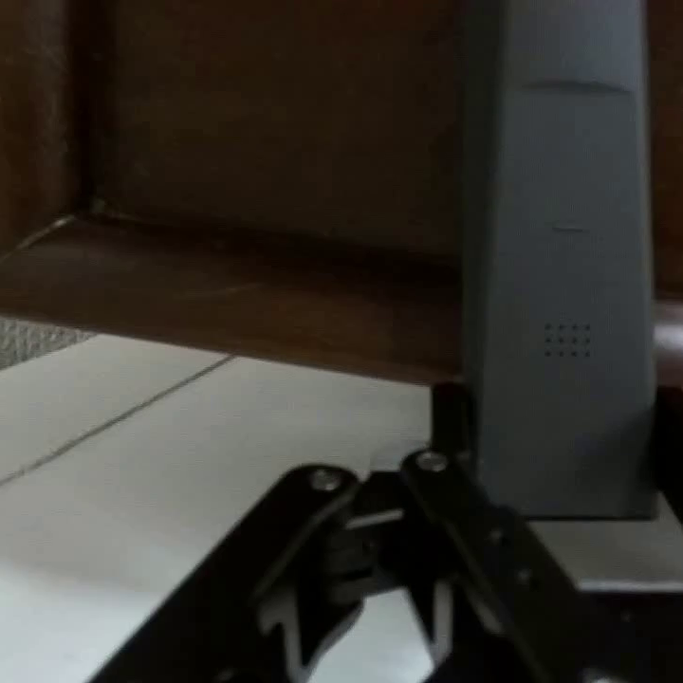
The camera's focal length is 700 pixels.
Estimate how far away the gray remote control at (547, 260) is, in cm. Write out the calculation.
Physical span ≈ 4.4 cm
Edges: (463, 260), (652, 260)
Span in pixels = 652 − 463 = 189 px
Distance from the camera = focal length × physical span ÷ span in pixels = 700 × 4.4 ÷ 189 = 16.3 cm
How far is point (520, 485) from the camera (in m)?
0.16
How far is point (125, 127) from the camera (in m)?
0.23
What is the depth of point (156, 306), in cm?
21.3
